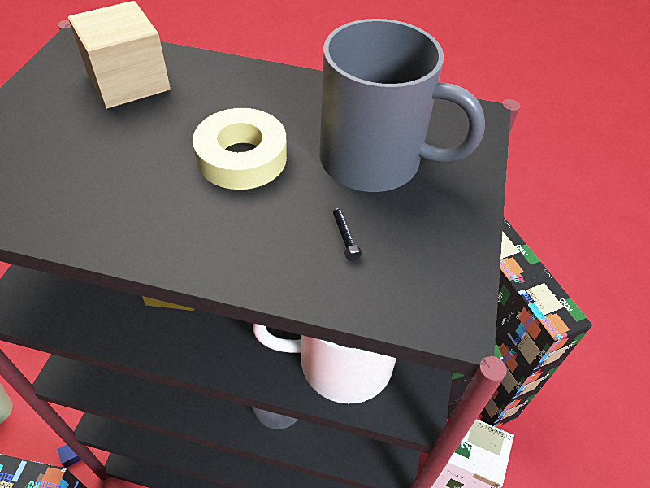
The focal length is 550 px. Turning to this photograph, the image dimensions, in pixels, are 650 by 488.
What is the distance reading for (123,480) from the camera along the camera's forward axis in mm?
795

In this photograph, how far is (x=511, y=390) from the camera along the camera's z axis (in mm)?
757

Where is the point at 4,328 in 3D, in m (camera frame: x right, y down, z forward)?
(-0.269, 0.071, 0.466)

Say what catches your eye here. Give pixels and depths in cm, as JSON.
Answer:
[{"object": "bolt", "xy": [345, 233], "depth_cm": 35.6}, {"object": "cube", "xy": [120, 53], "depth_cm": 40.8}, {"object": "mug", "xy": [385, 115], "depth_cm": 33.8}]

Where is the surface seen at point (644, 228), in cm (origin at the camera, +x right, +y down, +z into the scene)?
(65.5, -3.2, 113.6)

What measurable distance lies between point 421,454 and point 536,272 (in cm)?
33.6

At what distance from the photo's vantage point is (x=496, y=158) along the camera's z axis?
1.368 ft

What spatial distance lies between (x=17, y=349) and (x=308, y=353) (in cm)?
71.6

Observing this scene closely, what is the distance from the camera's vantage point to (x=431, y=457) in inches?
16.63

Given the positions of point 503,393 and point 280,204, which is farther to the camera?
point 503,393

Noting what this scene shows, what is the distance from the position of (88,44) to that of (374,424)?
0.351 meters

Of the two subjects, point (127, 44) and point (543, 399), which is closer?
point (127, 44)

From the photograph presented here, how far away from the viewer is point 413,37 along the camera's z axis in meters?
0.367

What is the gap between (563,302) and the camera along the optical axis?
66.7 centimetres

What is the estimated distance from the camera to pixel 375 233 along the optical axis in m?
0.367

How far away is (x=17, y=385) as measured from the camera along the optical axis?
547 millimetres

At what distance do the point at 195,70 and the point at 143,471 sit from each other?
1.927ft

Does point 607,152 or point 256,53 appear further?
point 256,53
